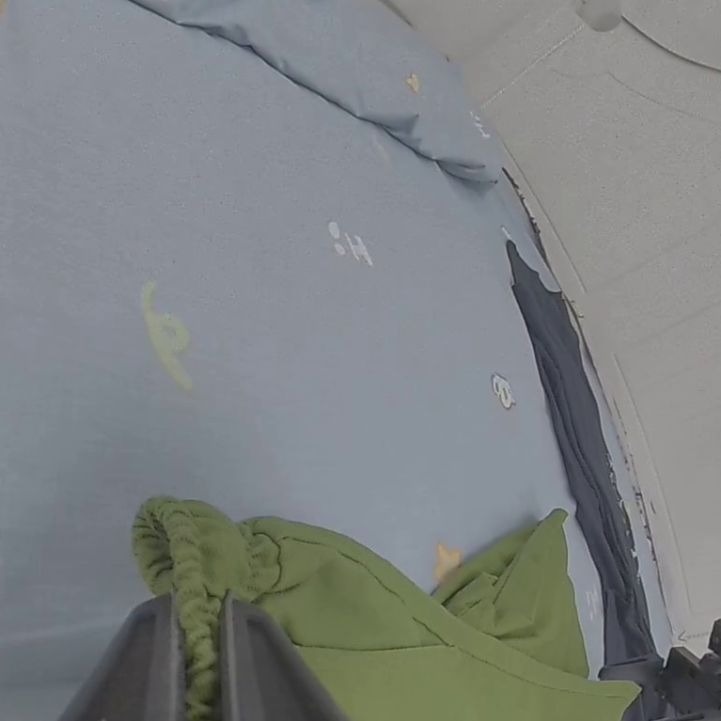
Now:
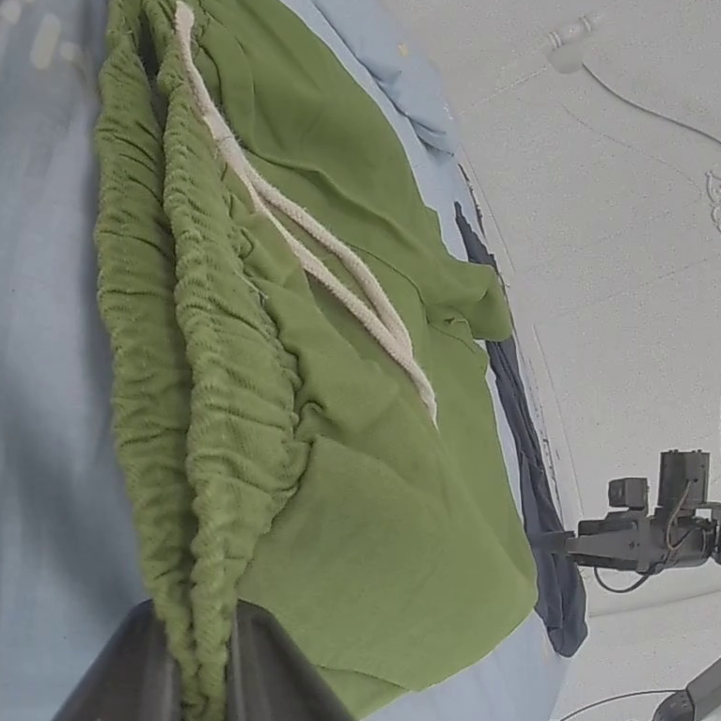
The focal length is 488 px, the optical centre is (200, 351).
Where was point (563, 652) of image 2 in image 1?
out of view
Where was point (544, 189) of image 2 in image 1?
[606, 184]
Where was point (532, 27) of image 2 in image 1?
out of view
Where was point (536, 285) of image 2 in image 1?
[612, 306]
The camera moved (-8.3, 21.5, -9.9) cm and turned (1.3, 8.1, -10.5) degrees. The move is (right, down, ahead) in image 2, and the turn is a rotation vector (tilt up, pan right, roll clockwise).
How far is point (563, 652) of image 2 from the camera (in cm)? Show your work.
In image 1: out of view, so can't triangulate
Estimated depth ≈ 49.3 cm
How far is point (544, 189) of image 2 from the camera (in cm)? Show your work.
In image 1: (606, 184)
Lens distortion: too large to triangulate
Estimated depth ≈ 98.7 cm
